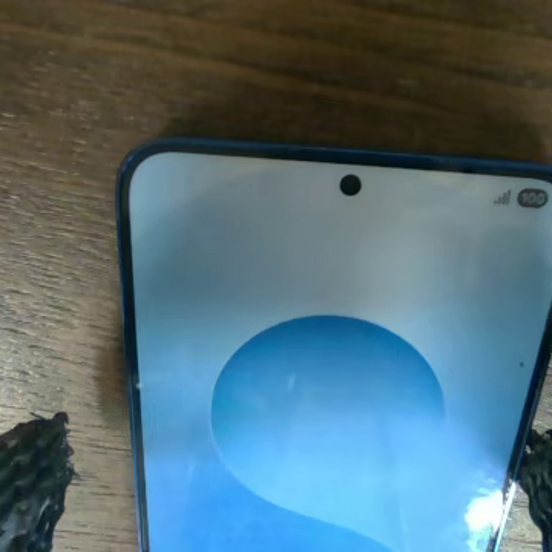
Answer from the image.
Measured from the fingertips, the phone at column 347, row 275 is 3.6cm away.
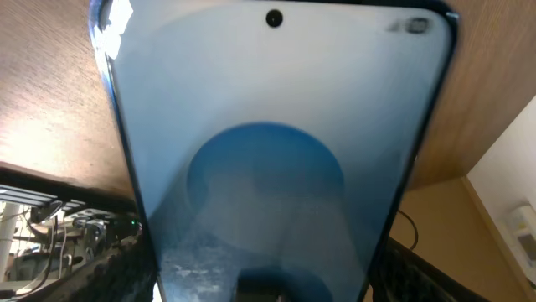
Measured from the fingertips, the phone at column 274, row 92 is 5.7cm away.
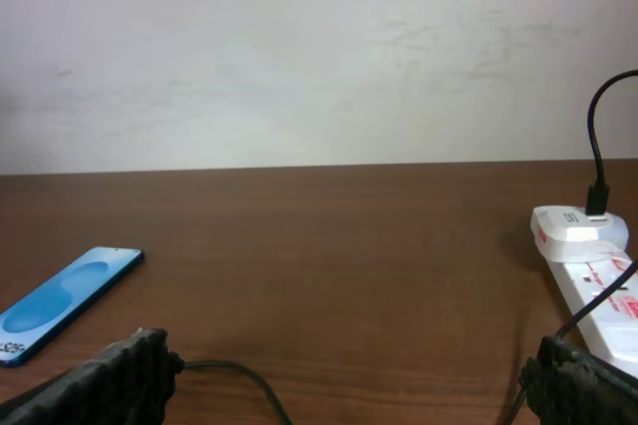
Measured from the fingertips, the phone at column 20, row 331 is 39.3cm away.
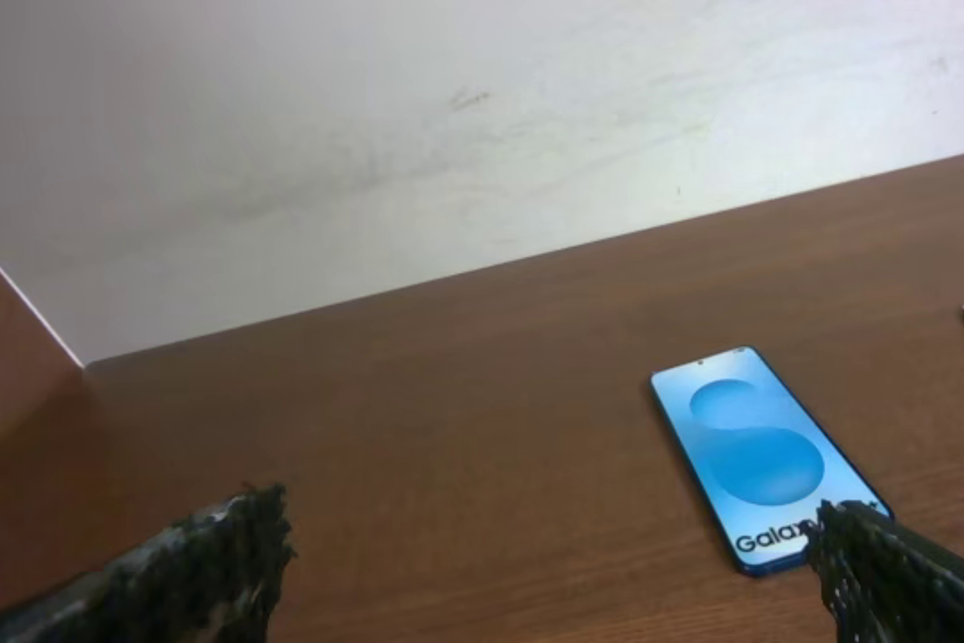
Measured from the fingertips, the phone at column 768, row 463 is 24.6cm away.
